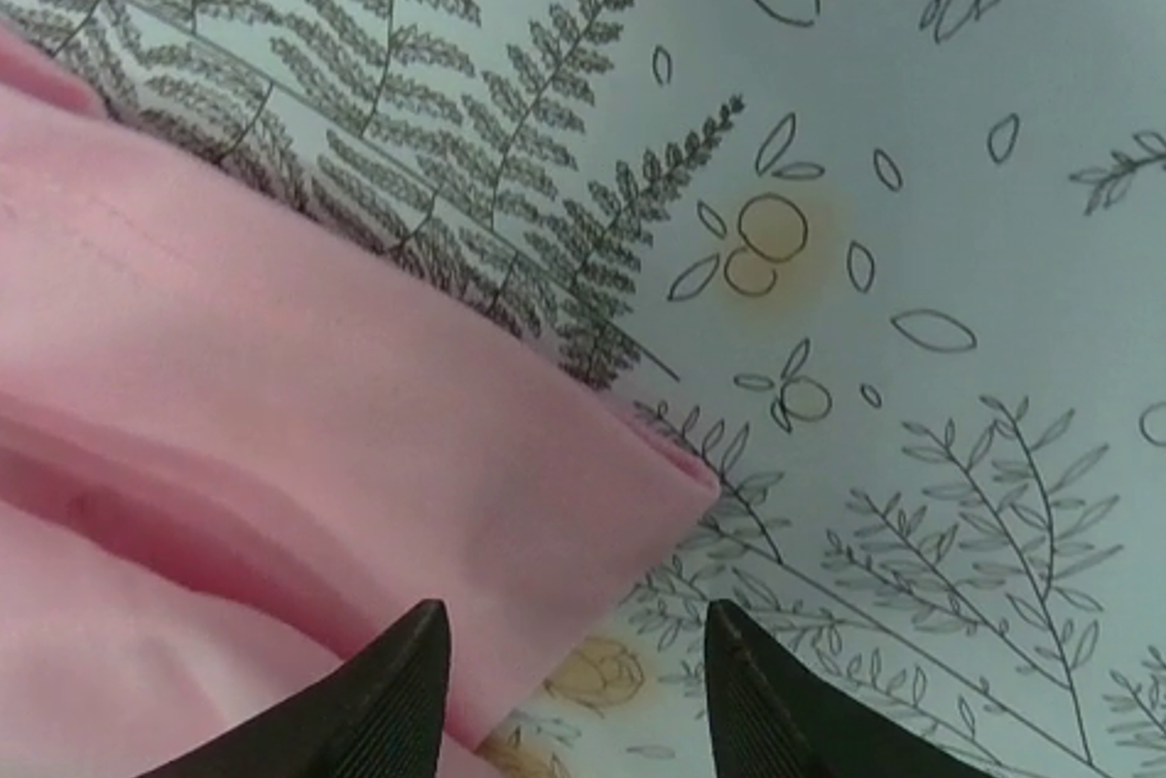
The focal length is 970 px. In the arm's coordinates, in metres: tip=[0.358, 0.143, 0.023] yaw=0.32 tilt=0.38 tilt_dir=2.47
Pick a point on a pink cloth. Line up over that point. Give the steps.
Pink cloth: pixel (143, 447)
Going straight down, the gripper lands at: (586, 586)
Error right in the image: about -0.077 m
Error up in the image: about 0.017 m
Image right, in the arm's axes = (cos(yaw), sin(yaw)) = (cos(0.32), sin(0.32)) = (0.949, 0.315)
Image up, in the arm's axes = (-sin(yaw), cos(yaw)) = (-0.315, 0.949)
Move = error right * image right + error up * image up = -0.077 * (0.949, 0.315) + 0.017 * (-0.315, 0.949) = (-0.078, -0.008) m
Goal = tip + move = (0.358, 0.143) + (-0.078, -0.008) = (0.280, 0.135) m
Distance to move = sqrt((-0.078)^2 + (-0.008)^2) = 0.078 m
Lined up to begin with (within 0.02 m)? 0.078 >= 0.02, so no
